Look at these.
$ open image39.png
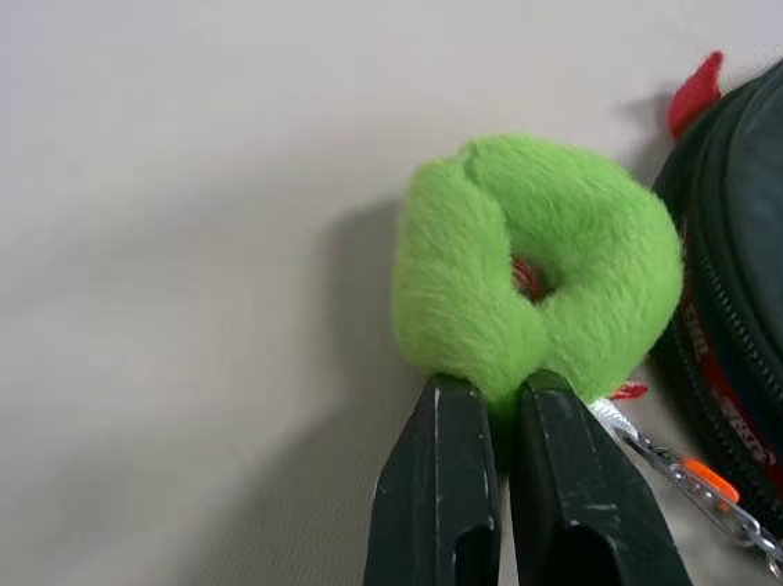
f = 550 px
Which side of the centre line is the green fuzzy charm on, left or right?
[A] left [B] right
B
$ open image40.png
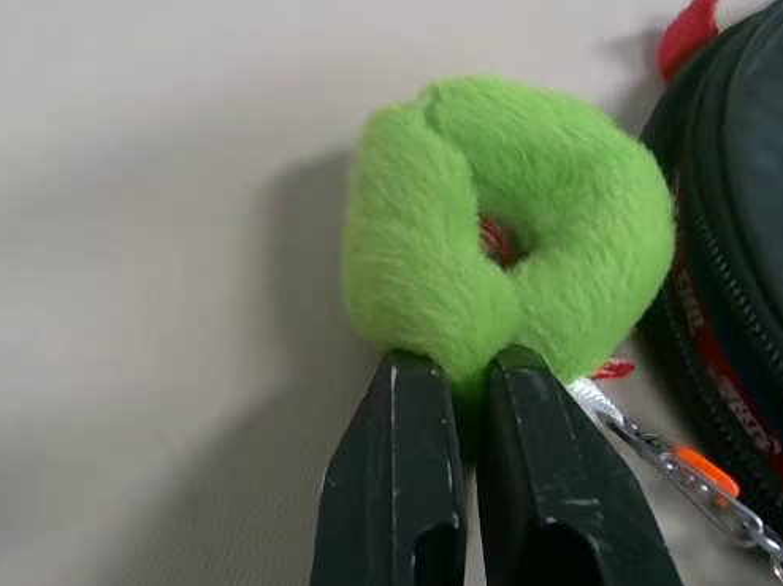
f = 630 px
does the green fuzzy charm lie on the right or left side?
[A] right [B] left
A
